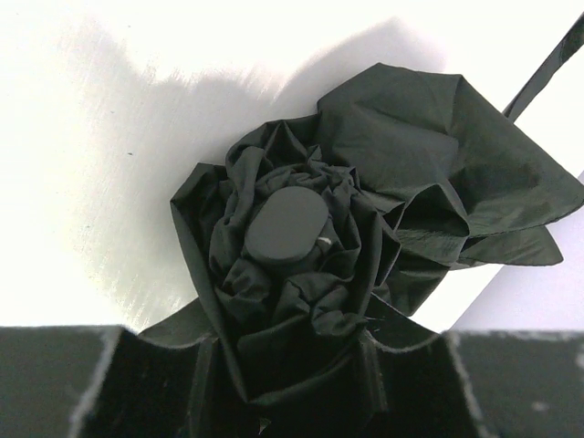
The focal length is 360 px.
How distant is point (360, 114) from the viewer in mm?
132

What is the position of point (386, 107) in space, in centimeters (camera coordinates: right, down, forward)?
(3.6, -4.5, 13.8)

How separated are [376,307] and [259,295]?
0.03 meters

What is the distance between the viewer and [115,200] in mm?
98

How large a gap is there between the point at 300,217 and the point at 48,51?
0.06 m

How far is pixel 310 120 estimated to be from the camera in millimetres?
125

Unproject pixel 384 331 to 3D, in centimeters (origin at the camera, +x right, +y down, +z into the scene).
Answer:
(2.1, 2.5, 8.3)

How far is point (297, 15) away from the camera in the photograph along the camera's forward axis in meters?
0.10

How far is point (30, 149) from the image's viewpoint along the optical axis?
0.08 m

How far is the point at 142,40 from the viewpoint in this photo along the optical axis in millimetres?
78

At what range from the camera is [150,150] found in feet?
0.31

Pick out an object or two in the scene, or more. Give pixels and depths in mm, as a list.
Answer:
- flat oval cap (287,224): 90 mm
- umbrella (392,155): 131 mm

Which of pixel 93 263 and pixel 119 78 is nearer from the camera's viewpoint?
pixel 119 78

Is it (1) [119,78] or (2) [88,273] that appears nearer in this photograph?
(1) [119,78]

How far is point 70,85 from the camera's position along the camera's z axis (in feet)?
0.25

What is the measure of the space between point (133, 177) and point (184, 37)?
0.04m

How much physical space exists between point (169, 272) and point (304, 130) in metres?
0.07
